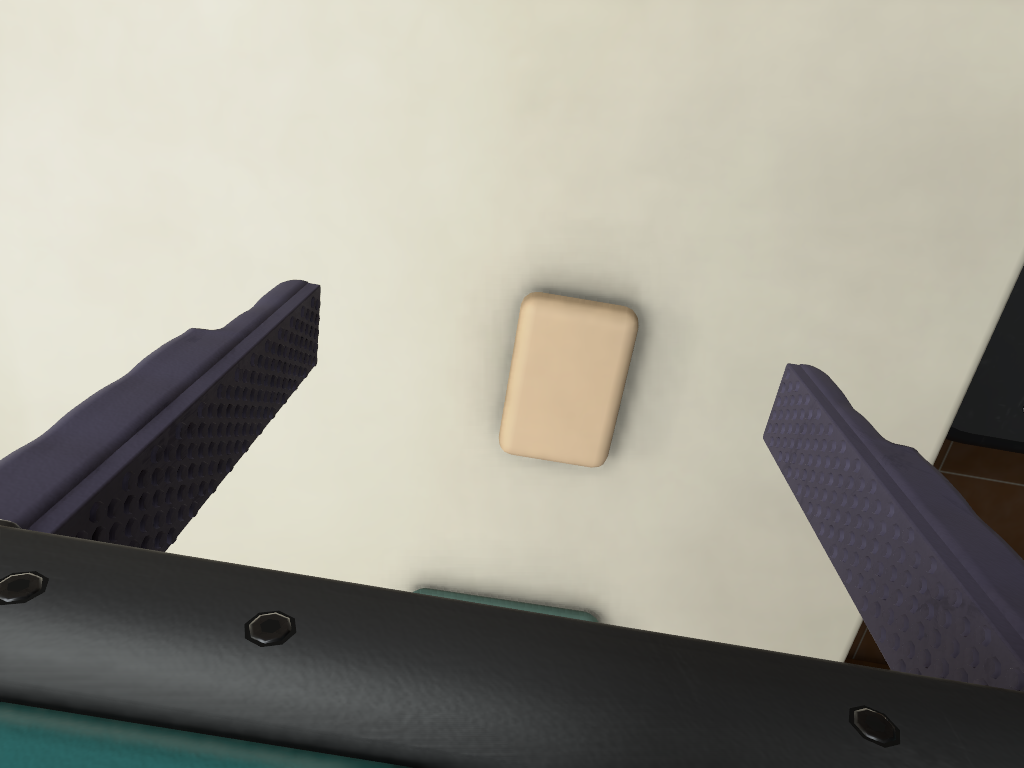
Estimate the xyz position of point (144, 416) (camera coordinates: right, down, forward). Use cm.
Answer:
(-6.1, 0.5, 12.2)

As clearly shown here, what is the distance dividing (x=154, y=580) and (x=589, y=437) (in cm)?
32.4

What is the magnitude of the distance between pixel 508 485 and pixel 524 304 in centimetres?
11.6

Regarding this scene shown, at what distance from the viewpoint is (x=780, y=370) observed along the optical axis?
0.39 meters

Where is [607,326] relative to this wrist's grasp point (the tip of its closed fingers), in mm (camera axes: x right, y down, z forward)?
(37, -22, 156)

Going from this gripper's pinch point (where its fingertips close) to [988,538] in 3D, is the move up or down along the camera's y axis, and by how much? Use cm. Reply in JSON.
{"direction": "down", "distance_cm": 3.3}

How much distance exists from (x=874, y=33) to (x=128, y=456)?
34.7cm

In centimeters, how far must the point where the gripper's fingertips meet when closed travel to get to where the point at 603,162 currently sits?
18.0

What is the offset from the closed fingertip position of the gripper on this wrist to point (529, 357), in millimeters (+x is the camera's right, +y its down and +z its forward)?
(-1, -7, 164)

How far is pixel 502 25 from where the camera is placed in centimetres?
33.2

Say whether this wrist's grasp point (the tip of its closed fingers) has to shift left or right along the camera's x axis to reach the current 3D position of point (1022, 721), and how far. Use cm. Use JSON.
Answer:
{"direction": "right", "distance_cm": 4.2}

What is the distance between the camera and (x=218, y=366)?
0.478 ft

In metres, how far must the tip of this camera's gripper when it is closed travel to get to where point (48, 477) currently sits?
0.13

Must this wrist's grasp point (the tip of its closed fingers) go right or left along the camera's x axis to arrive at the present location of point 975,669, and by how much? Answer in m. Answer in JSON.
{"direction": "right", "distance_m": 0.059}

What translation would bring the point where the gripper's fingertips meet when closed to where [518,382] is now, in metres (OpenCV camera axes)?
(-0.007, 0.005, 0.171)

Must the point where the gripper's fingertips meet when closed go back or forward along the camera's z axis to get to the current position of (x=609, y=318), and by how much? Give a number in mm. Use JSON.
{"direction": "forward", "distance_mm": 155}

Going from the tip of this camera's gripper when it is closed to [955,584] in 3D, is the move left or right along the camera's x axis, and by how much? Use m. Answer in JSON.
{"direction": "right", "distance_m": 0.060}

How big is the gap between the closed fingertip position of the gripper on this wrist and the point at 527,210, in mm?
176

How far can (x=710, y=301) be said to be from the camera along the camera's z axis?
378 millimetres

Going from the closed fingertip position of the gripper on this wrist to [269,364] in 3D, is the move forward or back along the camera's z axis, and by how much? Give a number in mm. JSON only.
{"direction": "back", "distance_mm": 41}
